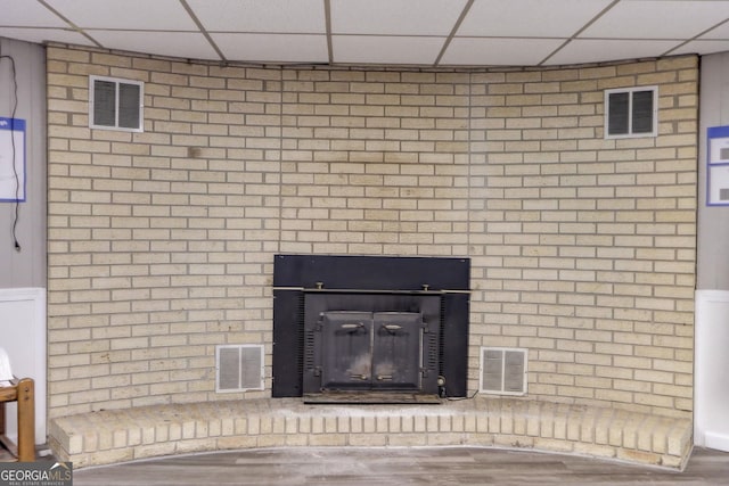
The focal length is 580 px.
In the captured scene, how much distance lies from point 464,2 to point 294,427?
251 centimetres

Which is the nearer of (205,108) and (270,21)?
(270,21)

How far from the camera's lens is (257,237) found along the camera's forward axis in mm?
3822

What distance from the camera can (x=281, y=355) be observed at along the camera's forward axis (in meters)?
3.82

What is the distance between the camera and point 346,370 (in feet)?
12.2

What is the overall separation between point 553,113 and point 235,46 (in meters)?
2.04

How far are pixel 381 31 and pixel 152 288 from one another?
6.83 feet

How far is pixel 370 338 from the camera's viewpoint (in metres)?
3.71

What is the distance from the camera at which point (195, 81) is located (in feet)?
12.3

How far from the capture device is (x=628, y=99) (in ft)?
12.0

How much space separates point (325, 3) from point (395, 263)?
170 cm

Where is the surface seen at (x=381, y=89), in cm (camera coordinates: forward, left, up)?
(386, -11, 102)

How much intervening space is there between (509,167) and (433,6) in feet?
4.52

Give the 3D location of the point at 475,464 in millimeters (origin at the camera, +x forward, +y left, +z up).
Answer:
(3262, -620, -1240)

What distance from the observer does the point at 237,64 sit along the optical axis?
3787 mm

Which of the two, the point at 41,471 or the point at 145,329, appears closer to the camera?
the point at 41,471

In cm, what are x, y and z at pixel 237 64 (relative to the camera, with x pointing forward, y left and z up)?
(379, 82, 116)

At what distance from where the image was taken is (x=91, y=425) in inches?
130

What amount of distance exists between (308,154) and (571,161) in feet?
5.60

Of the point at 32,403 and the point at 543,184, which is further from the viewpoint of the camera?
the point at 543,184

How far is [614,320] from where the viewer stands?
12.1ft
